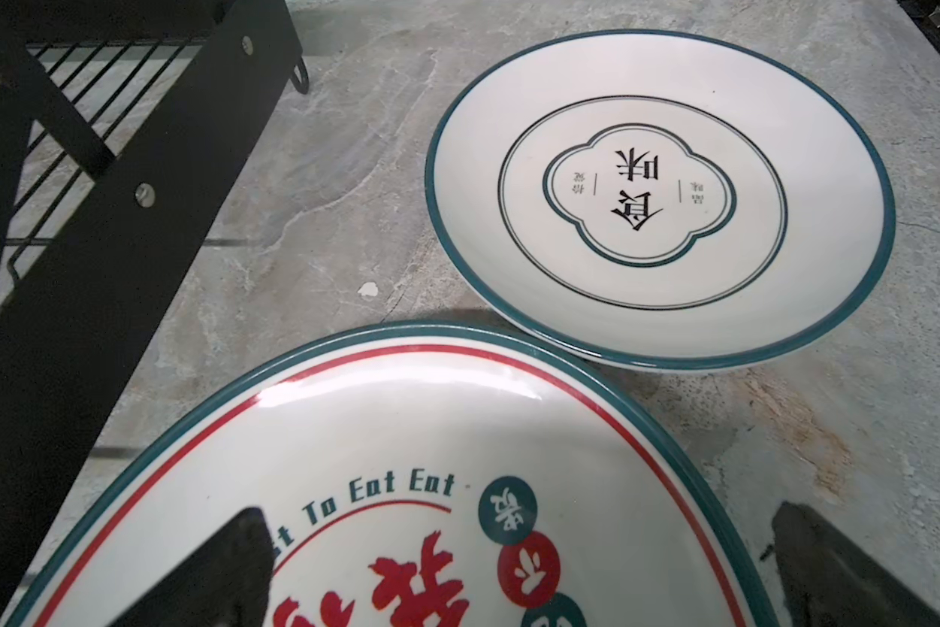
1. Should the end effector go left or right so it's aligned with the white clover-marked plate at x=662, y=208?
right
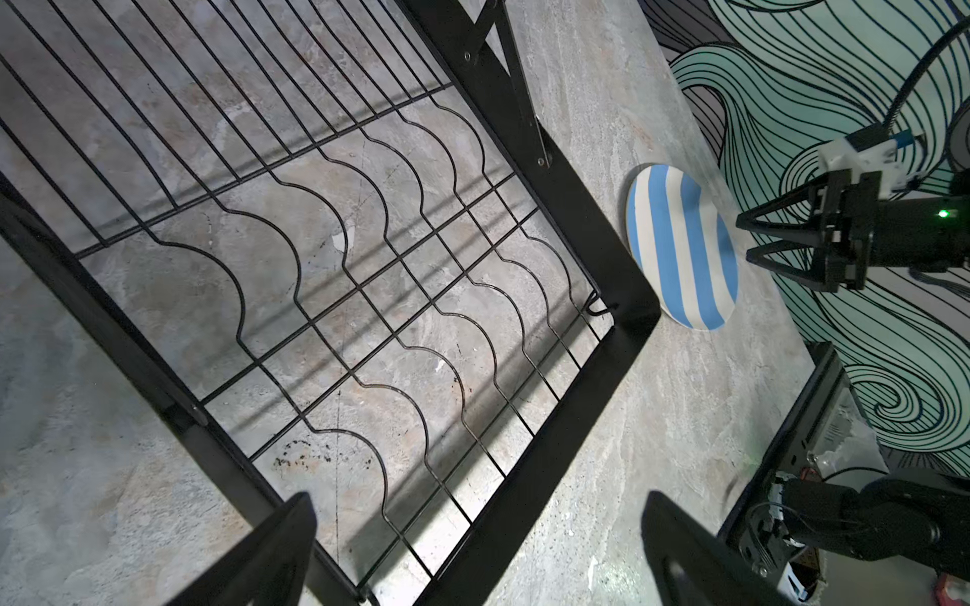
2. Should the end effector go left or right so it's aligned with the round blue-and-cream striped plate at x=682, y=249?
right
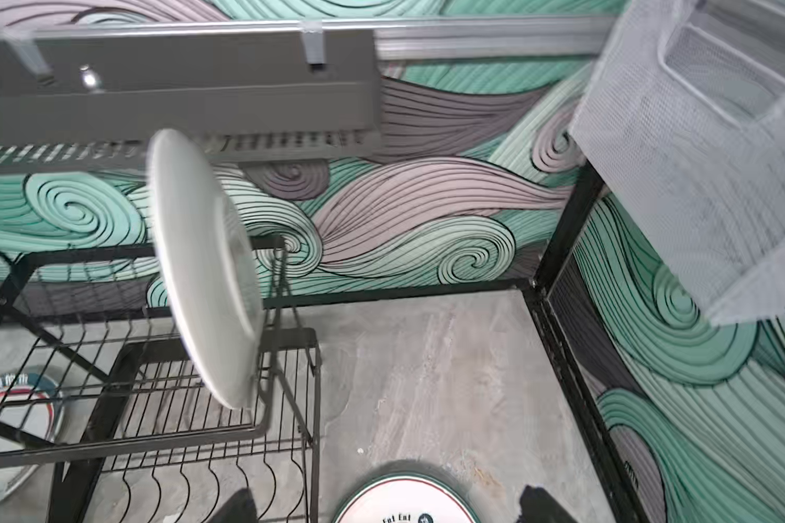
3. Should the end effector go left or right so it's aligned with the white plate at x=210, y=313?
left
